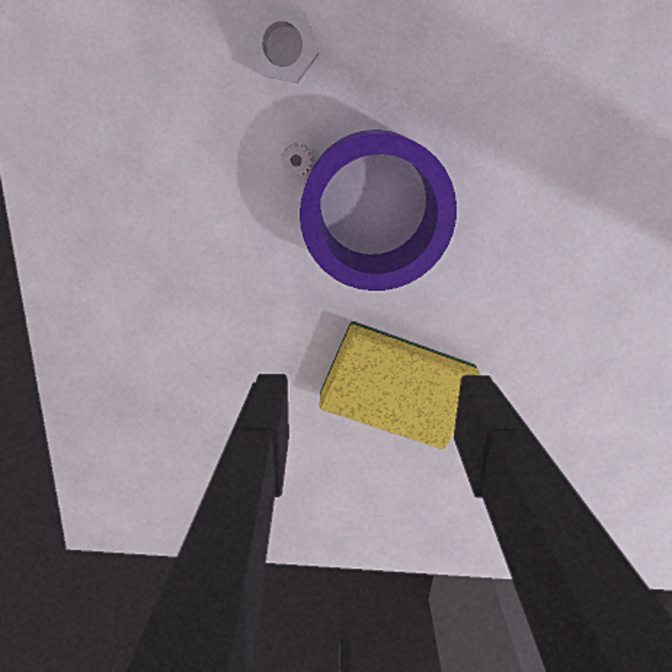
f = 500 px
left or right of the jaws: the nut left
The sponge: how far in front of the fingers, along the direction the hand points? 9.6 inches
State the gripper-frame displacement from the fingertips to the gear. left by 1.3 inches / up by 0.9 inches / forward by 9.9 inches
